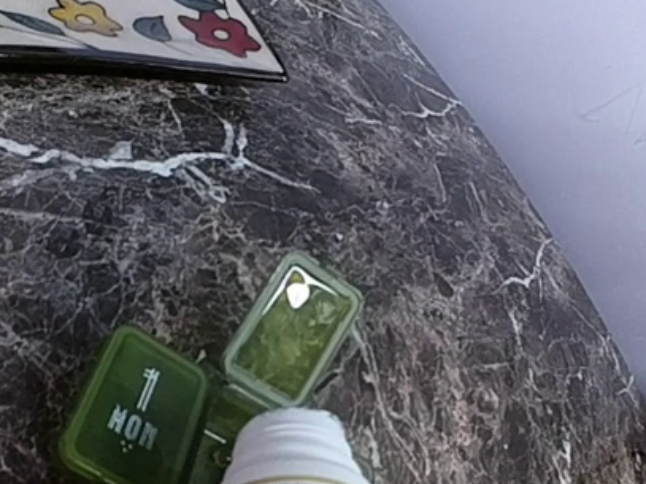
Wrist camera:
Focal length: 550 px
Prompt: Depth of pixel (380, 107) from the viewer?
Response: 39.2 cm.

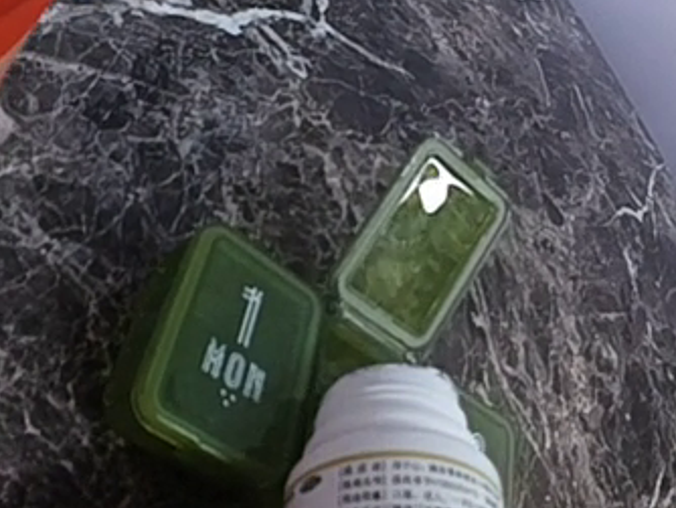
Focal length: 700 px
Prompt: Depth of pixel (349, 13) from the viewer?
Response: 24.1 cm.

